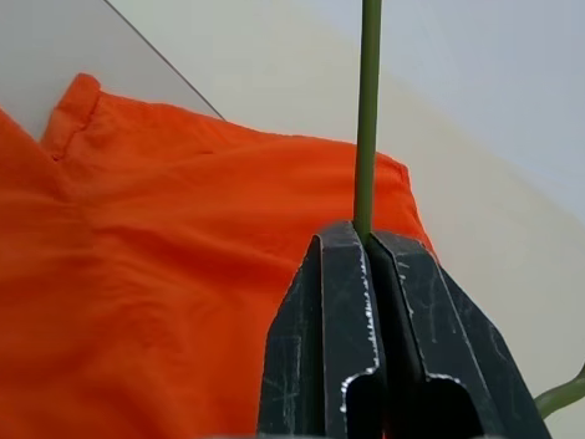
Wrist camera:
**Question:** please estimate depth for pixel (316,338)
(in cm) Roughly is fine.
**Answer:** 6

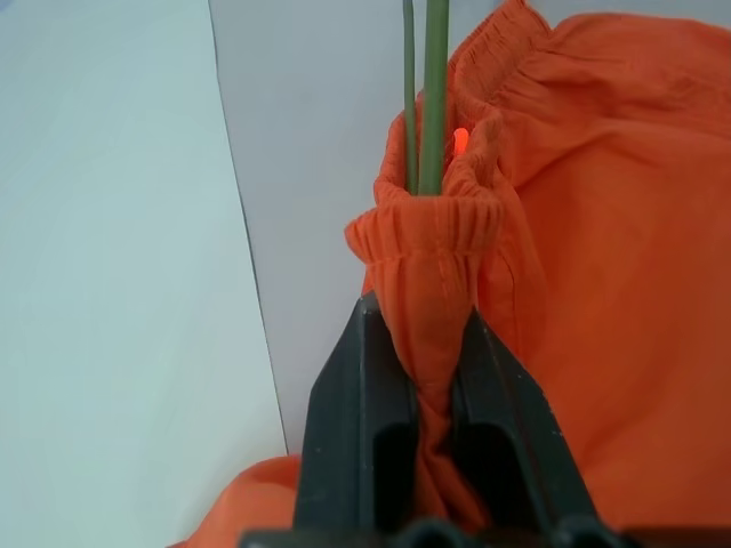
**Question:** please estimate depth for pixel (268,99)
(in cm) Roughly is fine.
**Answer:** 35

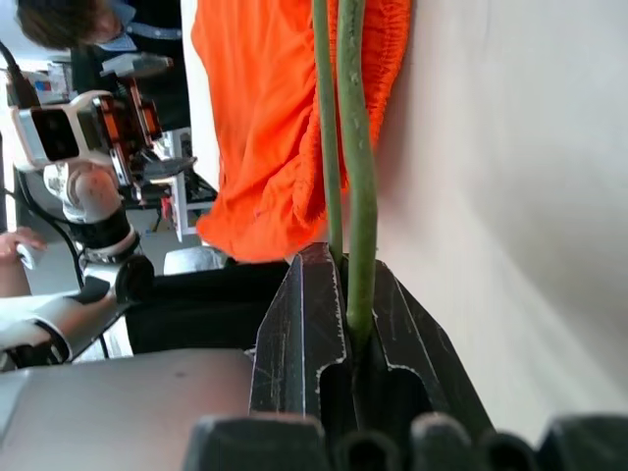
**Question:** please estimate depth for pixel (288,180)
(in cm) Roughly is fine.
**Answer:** 21

